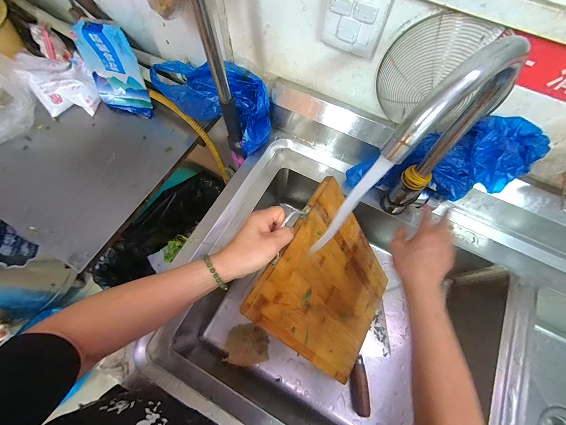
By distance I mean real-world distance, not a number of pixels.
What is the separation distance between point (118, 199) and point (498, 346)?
0.785 metres

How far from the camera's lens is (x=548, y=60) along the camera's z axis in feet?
0.976

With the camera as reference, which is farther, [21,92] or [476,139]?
[21,92]

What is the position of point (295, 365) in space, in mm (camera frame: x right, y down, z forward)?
(29, 345, 544)

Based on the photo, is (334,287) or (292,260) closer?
(292,260)

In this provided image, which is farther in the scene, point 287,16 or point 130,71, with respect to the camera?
point 130,71

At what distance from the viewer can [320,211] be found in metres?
0.386

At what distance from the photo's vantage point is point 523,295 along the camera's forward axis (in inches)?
17.61

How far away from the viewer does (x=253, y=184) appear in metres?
0.513

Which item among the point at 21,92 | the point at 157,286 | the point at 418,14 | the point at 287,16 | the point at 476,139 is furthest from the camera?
the point at 21,92

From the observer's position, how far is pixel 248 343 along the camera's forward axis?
51.2 centimetres

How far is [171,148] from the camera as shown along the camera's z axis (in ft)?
1.880

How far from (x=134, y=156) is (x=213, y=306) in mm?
398

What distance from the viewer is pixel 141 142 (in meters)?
0.576

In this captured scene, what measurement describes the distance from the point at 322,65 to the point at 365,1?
0.130 m

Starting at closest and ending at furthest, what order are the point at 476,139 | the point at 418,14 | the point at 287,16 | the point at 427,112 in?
the point at 427,112
the point at 418,14
the point at 476,139
the point at 287,16

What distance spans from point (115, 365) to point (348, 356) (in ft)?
1.378

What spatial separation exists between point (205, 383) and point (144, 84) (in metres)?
0.636

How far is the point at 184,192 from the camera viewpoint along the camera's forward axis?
0.656 metres

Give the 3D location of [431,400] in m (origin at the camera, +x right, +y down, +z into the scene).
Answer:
(0.167, 0.211, 0.271)

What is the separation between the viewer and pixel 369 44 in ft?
1.167

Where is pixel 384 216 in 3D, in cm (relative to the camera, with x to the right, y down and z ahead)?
(24.5, 1.0, 58.1)

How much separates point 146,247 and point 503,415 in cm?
81.7
